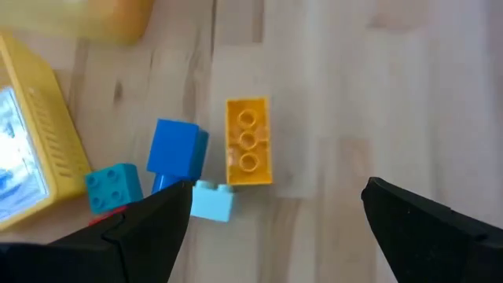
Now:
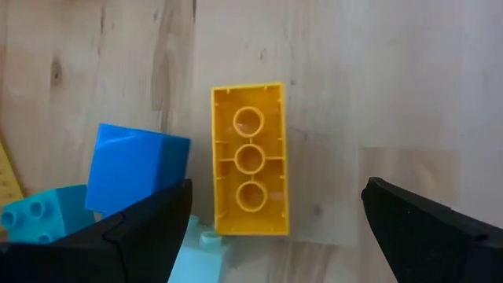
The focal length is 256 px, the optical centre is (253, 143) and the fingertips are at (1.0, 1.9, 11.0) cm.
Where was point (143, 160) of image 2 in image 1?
[185, 140]
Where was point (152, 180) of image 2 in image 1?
[190, 153]
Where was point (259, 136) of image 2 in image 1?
[253, 127]
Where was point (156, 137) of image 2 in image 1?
[193, 127]
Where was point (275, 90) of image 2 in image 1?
[262, 101]
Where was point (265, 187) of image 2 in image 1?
[257, 156]
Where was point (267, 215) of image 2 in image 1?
[259, 173]
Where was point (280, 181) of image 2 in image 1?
[266, 153]
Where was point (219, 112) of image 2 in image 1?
[230, 113]
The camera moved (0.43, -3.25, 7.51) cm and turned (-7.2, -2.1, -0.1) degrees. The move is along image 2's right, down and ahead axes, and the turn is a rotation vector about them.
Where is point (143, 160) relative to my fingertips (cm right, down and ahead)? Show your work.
In image 1: (185, 140)
Lens distortion: small
Corrected for the turn = (185, 140) rotated by (7.2, 2.1, 0.1) degrees = (194, 108)
Parallax in y = 108 − 160 = -52 px
Pixels from centre = 108 − 143 = -35 px
Depth = (focal length × move down − pixels from centre × move ahead) / parallax = (256 × (-3.25) − (-35) × 7.51) / (-52) = (-832 − (-262.85)) / (-52) = -569.15 / (-52) = 10.9 cm
Right of the camera = (x − centre x) × depth / focal length = (143 − 253) × 10.9 / 256 = -4.7 cm
Down from the camera = (y − centre y) × depth / focal length = (160 − 143) × 10.9 / 256 = 0.7 cm
From the fingertips = (right, down, depth) − fingertips = (-4.7, 0.7, 10.9) − (1.0, 1.9, 11.0) = (-5.7, -1.2, -0.1) cm
Between the fingers? no
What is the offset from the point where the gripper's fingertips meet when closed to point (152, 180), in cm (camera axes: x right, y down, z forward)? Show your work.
In image 1: (190, 153)
Lens distortion: small
Corrected for the turn = (190, 153) rotated by (7.2, 2.1, 0.1) degrees = (200, 121)
Parallax in y = 121 − 180 = -59 px
Pixels from centre = 121 − 143 = -22 px
Depth = (focal length × move down − pixels from centre × move ahead) / parallax = (256 × (-3.25) − (-22) × 7.51) / (-59) = (-832 − (-165.22)) / (-59) = -666.78 / (-59) = 11.3 cm
Right of the camera = (x − centre x) × depth / focal length = (152 − 253) × 11.3 / 256 = -4.5 cm
Down from the camera = (y − centre y) × depth / focal length = (180 − 143) × 11.3 / 256 = 1.6 cm
From the fingertips = (right, down, depth) − fingertips = (-4.5, 1.6, 11.3) − (1.0, 1.9, 11.0) = (-5.5, -0.3, 0.3) cm
Between the fingers? no
